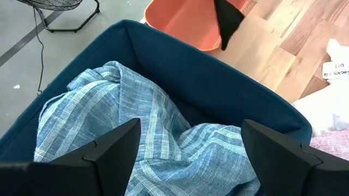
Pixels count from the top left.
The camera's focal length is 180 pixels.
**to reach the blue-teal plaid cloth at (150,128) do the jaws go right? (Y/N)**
N

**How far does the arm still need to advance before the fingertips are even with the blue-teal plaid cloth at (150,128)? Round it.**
Approx. 7 centimetres

